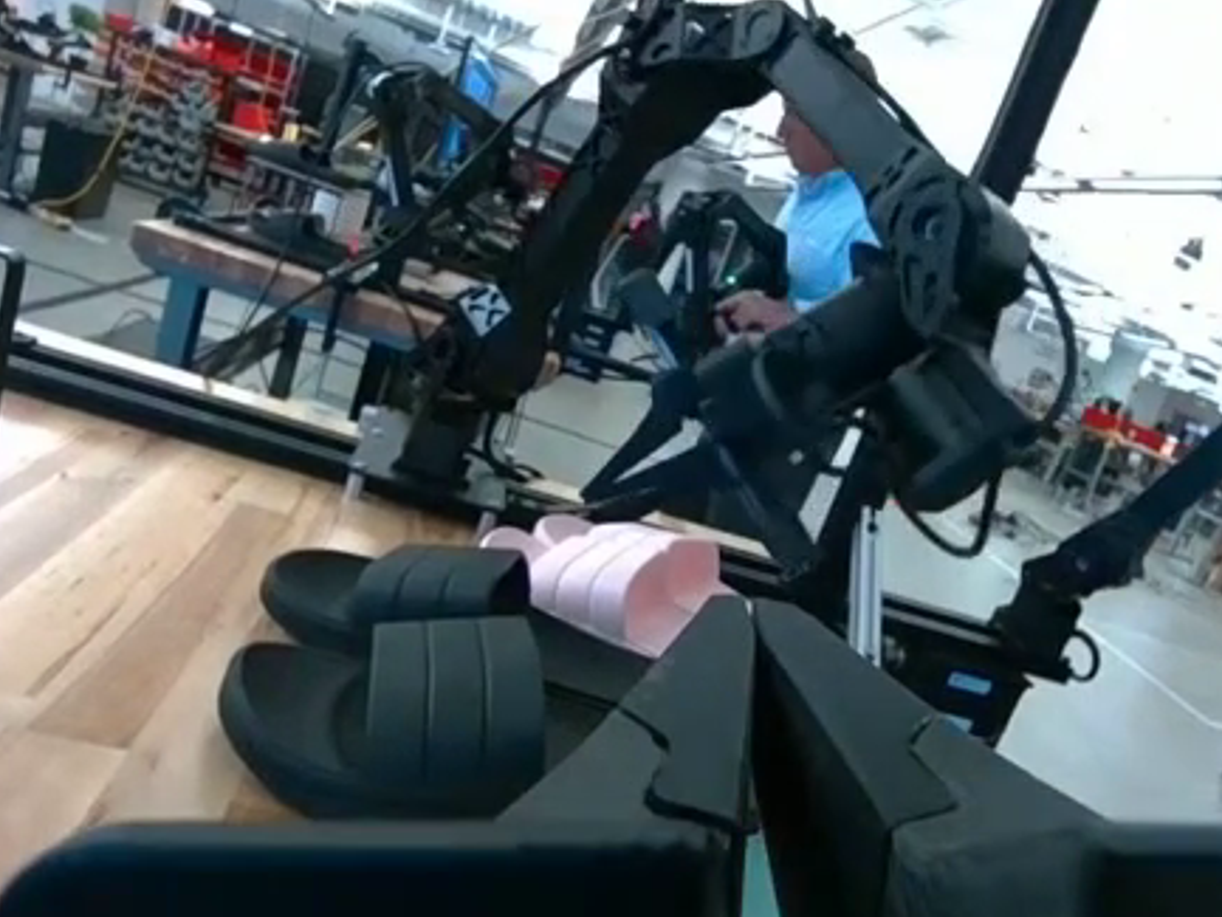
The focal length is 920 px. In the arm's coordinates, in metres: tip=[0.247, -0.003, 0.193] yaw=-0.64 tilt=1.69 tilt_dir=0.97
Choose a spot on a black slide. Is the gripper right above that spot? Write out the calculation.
Black slide: pixel (396, 732)
Where the gripper would land: below the image
Offset right in the image: about -0.075 m
Offset up in the image: about 0.261 m
Image right, in the arm's axes = (cos(yaw), sin(yaw)) = (cos(-0.64), sin(-0.64)) = (0.802, -0.597)
Image up, in the arm's axes = (-sin(yaw), cos(yaw)) = (0.597, 0.802)
Move = offset right * image right + offset up * image up = -0.075 * (0.802, -0.597) + 0.261 * (0.597, 0.802) = (0.096, 0.254) m
Goal = tip + move = (0.247, -0.003) + (0.096, 0.254) = (0.343, 0.251) m
Distance to move = sqrt(0.096^2 + 0.254^2) = 0.272 m
Lined up (within 0.02 m)? 0.272 >= 0.02, so no
